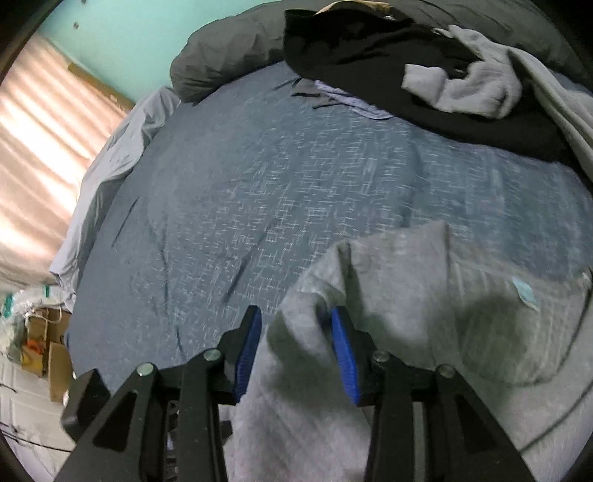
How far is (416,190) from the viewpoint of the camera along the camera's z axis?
0.595ft

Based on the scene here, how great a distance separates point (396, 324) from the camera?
5.36 inches

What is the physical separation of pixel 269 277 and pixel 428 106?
0.266m

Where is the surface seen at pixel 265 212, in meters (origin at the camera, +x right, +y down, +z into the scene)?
(-0.032, -0.045, 0.250)

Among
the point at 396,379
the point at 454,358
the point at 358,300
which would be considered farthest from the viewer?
the point at 358,300

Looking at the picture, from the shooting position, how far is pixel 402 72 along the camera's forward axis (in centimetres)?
20.9

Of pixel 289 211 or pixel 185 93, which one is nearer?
pixel 289 211

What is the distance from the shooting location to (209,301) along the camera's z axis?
9.38 inches

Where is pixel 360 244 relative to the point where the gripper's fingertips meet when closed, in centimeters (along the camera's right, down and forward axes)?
(5.0, -4.3, 4.3)

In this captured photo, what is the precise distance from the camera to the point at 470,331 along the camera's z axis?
0.111 meters

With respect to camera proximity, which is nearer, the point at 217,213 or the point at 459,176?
the point at 459,176

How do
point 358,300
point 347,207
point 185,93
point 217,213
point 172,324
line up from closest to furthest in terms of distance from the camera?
point 358,300
point 347,207
point 172,324
point 217,213
point 185,93

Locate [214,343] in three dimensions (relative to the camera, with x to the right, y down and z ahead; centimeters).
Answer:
(-8.4, 9.3, 21.3)

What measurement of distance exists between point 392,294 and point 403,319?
0.063 feet

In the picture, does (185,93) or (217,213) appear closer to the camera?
(217,213)

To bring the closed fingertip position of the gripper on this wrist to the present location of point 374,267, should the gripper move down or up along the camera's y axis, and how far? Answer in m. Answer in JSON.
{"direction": "up", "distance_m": 0.026}

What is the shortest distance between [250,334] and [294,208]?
0.538 ft

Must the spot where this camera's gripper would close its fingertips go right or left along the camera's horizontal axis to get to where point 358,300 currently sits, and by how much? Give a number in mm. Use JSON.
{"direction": "right", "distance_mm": 45}

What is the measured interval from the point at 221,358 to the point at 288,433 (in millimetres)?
73

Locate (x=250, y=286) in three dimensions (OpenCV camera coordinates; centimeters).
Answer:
(-4.4, 3.3, 22.0)

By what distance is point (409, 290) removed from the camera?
140 mm

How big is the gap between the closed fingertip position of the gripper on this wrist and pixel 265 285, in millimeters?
89

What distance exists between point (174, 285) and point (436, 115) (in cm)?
39.5

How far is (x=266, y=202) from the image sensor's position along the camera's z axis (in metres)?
0.255

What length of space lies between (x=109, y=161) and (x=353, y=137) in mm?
1133

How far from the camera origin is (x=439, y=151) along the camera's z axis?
0.598 feet

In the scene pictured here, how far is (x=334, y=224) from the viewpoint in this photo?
20.4 centimetres
